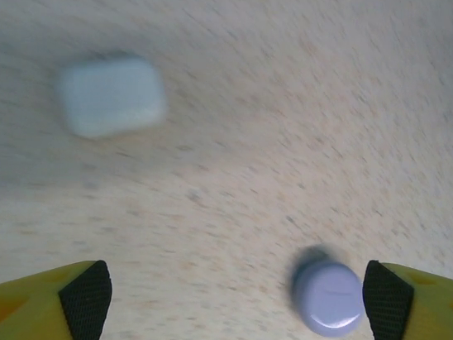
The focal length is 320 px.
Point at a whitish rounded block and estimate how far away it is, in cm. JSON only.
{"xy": [112, 95], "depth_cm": 18.9}
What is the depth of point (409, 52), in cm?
30.3
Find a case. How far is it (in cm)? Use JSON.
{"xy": [327, 296], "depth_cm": 21.7}
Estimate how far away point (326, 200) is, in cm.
24.7
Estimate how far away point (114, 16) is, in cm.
21.6
